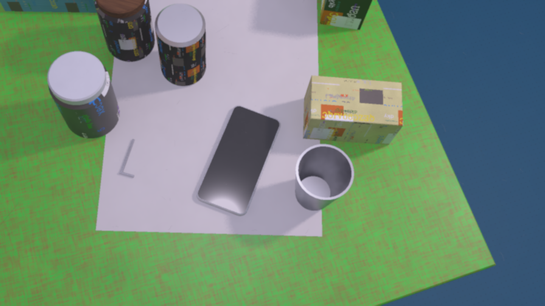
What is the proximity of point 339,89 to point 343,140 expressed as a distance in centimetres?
8.6

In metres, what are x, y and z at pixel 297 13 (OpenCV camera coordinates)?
(0.039, -0.219, 0.984)

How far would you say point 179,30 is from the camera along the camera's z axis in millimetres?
814

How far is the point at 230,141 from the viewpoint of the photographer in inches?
35.01

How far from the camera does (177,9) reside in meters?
0.825

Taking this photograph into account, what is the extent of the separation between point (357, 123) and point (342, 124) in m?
0.021

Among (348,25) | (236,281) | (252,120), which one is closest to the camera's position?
(236,281)

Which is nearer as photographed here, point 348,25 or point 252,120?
point 252,120

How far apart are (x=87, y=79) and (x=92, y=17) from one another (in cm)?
20.9

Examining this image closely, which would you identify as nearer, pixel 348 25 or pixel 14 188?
pixel 14 188

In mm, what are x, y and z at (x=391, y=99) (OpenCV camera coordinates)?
(163, -74, 862)

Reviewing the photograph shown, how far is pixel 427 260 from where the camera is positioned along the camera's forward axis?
0.865 m

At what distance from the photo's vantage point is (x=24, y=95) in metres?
0.894

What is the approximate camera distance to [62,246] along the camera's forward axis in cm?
82.5

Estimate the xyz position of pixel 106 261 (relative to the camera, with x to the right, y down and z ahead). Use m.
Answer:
(-0.217, 0.143, 0.823)

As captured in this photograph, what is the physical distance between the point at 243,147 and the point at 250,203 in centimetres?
8.1

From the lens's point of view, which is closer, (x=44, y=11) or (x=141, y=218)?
(x=141, y=218)

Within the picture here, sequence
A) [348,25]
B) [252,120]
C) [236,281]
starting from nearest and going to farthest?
[236,281] < [252,120] < [348,25]

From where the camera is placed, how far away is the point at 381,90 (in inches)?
34.08

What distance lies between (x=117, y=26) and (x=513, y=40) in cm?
129.6

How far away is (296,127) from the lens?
91.6 centimetres

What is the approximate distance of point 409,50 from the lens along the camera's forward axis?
67.91 inches

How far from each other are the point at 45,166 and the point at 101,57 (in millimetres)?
181
